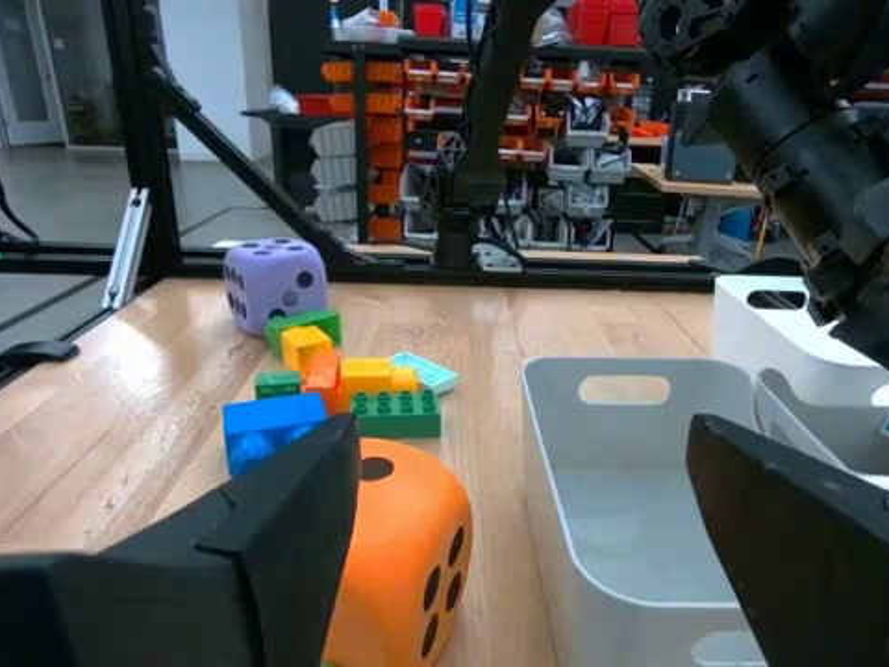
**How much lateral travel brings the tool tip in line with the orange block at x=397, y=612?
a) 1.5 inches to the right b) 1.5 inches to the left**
b

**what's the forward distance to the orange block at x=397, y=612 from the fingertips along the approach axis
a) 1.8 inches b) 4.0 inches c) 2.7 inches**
c

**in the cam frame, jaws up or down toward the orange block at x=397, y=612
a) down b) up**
a

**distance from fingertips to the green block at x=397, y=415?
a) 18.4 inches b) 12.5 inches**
b

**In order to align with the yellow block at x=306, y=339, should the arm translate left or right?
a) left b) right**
a

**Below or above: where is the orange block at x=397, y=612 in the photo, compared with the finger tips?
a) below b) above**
a

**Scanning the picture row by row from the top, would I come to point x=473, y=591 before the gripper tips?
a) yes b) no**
b

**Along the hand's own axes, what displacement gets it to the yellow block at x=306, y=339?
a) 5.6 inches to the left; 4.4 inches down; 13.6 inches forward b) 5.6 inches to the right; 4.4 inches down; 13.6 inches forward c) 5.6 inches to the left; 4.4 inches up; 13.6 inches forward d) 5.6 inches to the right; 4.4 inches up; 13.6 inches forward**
a

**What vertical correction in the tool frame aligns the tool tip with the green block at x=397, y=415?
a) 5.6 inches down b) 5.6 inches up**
a

